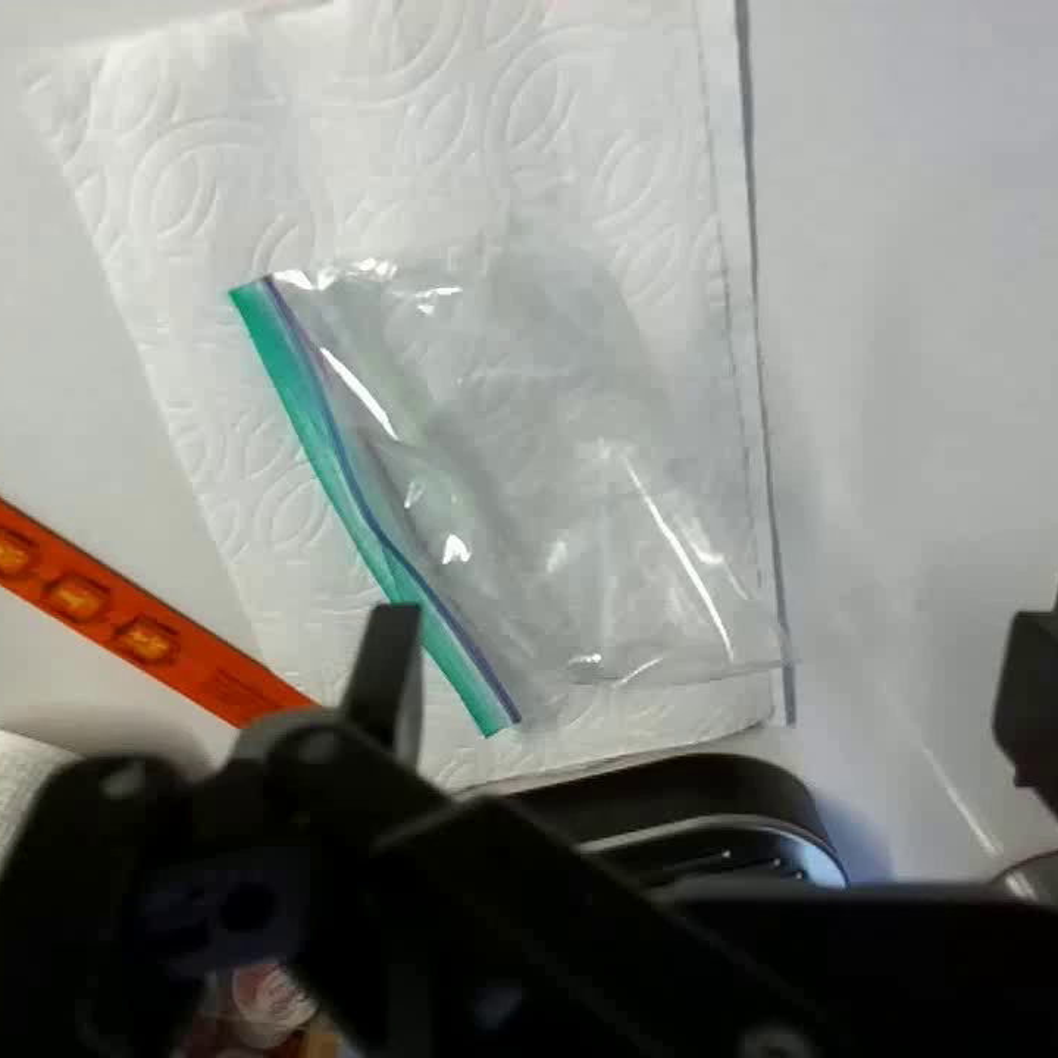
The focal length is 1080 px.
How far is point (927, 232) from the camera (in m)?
0.331
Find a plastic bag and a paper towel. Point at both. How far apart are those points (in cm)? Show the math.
Plastic bag: pixel (488, 420), depth ≈ 34.3 cm
Paper towel: pixel (299, 137), depth ≈ 29.4 cm
Offset across the image ≈ 8.9 cm
Depth offset = 34.3 − 29.4 = 4.9 cm
Distance = √(offset across the image² + depth offset²) = √(8.9² + 4.9²) = 10.2 cm
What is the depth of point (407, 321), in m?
0.324
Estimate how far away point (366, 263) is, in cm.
31.4
